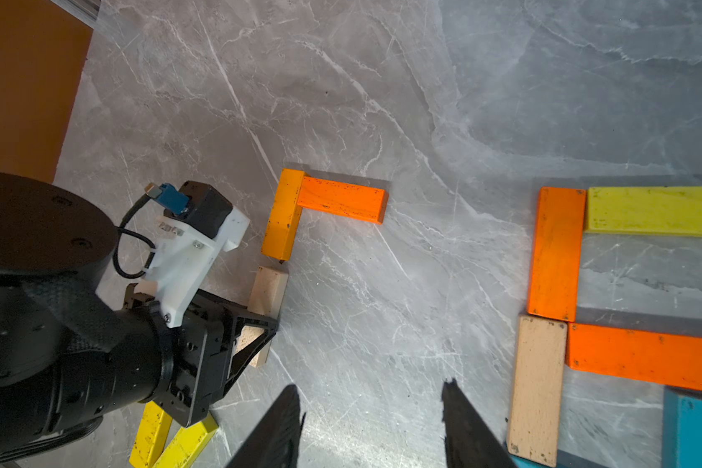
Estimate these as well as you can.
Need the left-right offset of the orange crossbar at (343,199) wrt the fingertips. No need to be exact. 3 cm to the left
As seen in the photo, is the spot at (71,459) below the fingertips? Yes
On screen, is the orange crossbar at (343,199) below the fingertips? No
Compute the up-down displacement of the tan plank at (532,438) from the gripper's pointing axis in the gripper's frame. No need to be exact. 11 cm down
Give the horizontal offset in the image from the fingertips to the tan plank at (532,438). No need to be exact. 11 cm to the right
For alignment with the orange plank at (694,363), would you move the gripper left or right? Right
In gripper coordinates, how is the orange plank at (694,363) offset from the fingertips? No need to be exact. 20 cm to the right; 5 cm down; 6 cm forward
